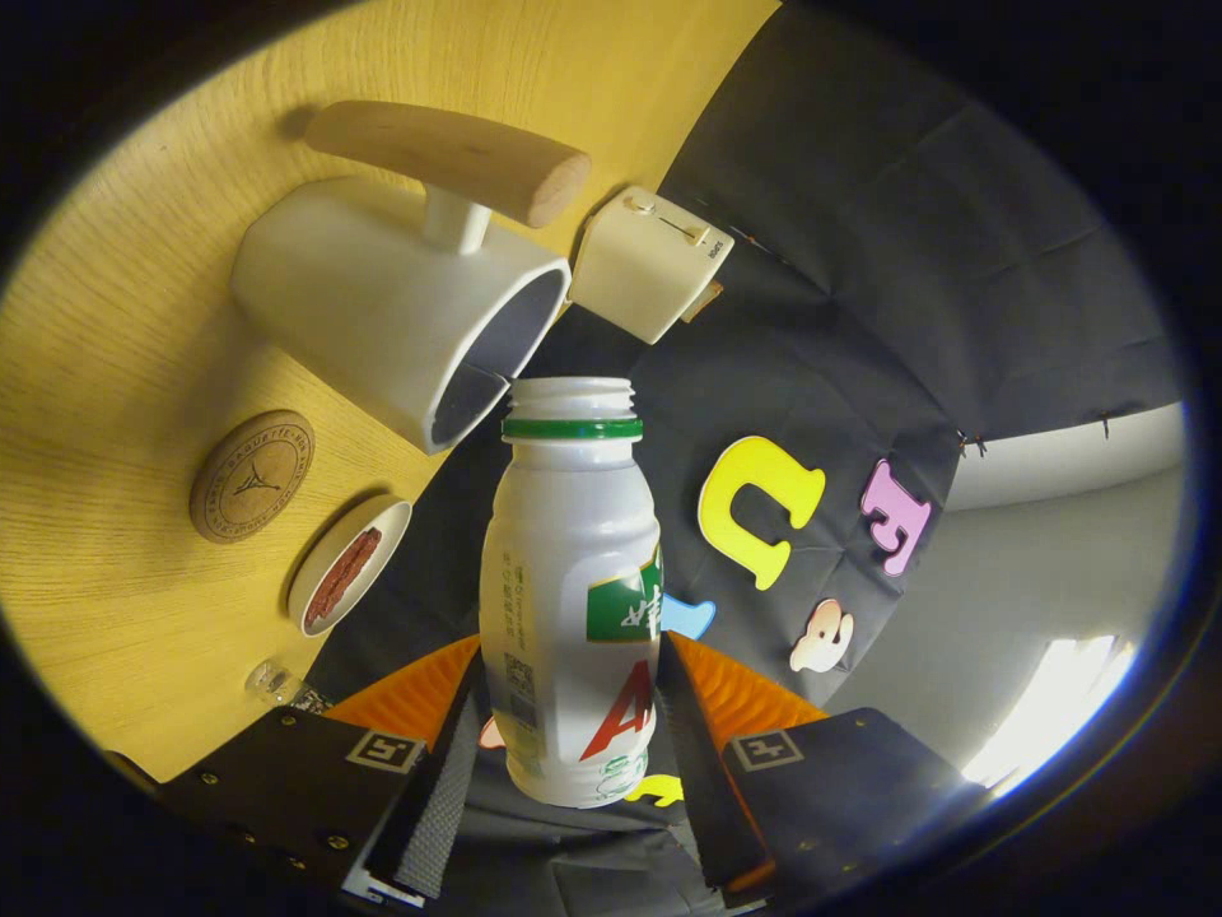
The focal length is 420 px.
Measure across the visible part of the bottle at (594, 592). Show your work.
True span ≈ 4.7 cm
Endpoints: (480, 592), (661, 592)
Span in the image = 661 - 480 = 181 px
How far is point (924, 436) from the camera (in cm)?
92.1
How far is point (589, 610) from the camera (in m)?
0.094
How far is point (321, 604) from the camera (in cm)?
31.2
